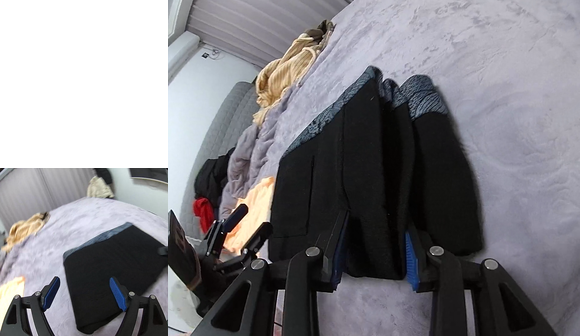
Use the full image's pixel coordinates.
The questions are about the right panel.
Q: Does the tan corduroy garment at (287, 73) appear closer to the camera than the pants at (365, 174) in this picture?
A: No
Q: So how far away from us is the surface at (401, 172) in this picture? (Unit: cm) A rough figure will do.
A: 13 centimetres
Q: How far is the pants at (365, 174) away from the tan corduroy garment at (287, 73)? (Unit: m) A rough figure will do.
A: 0.96 metres
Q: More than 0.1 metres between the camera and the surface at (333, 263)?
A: No
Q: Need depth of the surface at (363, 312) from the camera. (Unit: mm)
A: 146 millimetres
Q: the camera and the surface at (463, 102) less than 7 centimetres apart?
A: No
